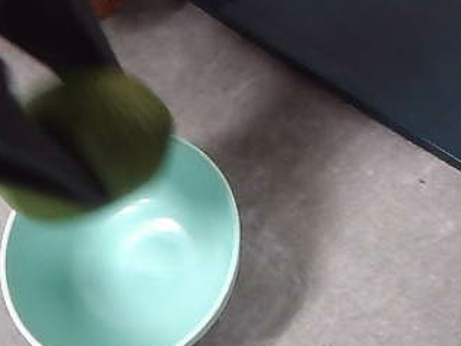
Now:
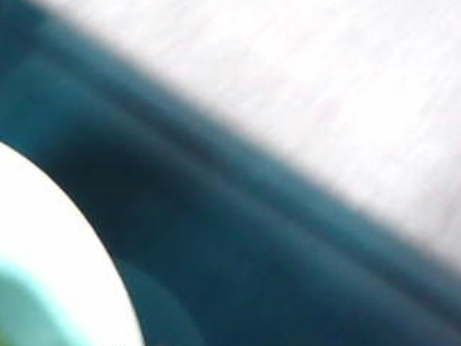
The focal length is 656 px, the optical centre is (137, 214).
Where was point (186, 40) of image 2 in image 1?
out of view
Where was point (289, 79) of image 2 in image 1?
out of view
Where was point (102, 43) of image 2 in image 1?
out of view
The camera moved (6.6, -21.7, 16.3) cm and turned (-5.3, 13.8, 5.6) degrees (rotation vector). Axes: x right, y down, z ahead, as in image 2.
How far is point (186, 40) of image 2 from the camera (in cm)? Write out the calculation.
Same point in image 1: out of view, so can't triangulate
Depth by eye ≈ 22.7 cm
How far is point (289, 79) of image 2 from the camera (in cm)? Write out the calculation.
Same point in image 1: out of view, so can't triangulate
Depth by eye ≈ 21.8 cm
